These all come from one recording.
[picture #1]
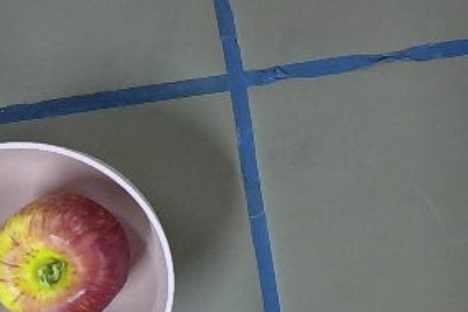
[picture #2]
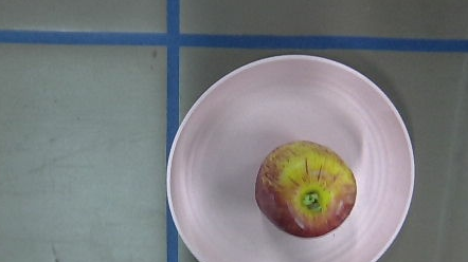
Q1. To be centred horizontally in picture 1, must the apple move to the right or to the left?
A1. right

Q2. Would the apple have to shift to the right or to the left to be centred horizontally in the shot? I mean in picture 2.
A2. left

